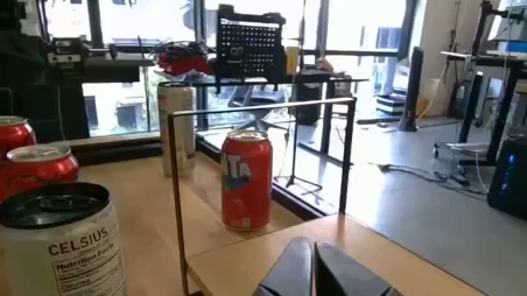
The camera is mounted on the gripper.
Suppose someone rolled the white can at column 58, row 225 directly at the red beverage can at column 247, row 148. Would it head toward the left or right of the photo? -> Right.
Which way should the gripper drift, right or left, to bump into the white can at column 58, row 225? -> Left.
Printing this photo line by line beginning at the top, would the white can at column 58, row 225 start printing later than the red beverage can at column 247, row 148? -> Yes.
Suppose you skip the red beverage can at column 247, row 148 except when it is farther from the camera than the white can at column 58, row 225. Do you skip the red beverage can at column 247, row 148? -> No.
